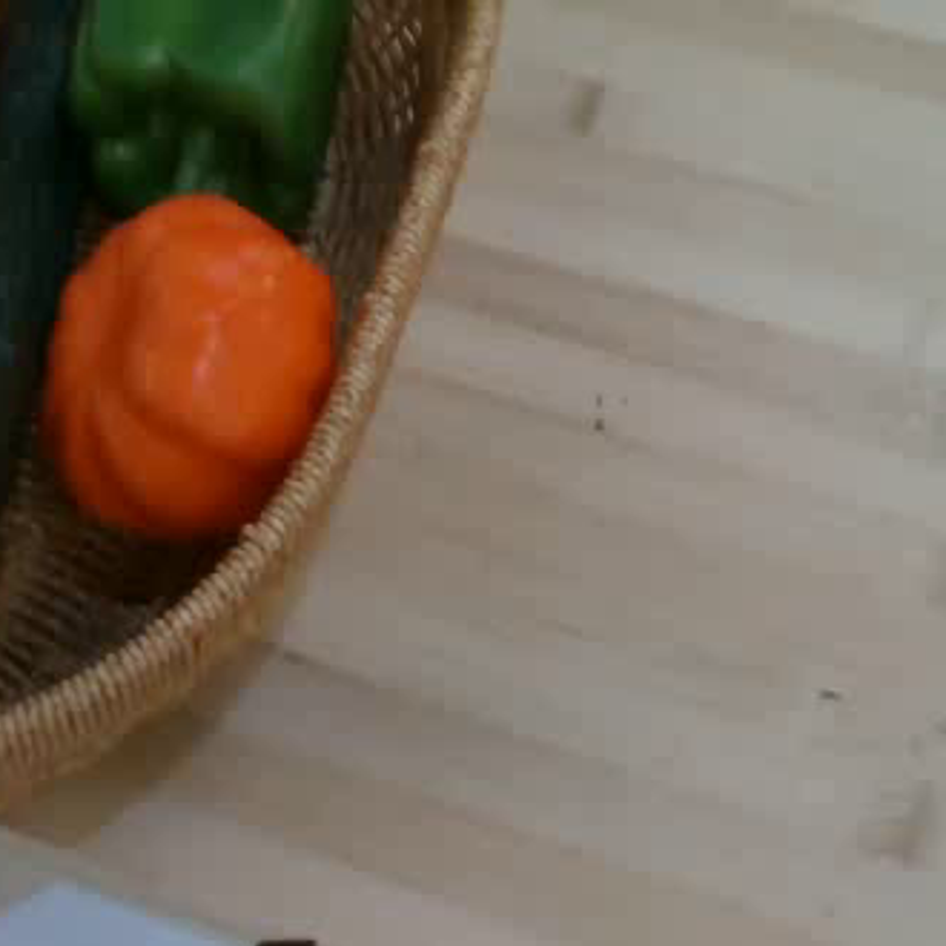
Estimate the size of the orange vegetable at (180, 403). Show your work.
True span ≈ 8.2 cm
Opposite edges: (148, 533), (231, 202)
Span in pixels = √((231 - 148)² + (533 - 202)²) = 341 px
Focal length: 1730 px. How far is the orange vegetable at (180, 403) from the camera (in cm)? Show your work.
Depth = focal length · true span / span in pixels = 1730 · 8.2 / 341 = 41.6 cm
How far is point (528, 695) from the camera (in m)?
0.44
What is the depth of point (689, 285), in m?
0.49
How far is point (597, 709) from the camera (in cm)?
44.1
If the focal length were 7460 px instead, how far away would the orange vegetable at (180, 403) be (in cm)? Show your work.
Depth = focal length · true span / span in pixels = 7460 · 8.2 / 341 = 179.4 cm
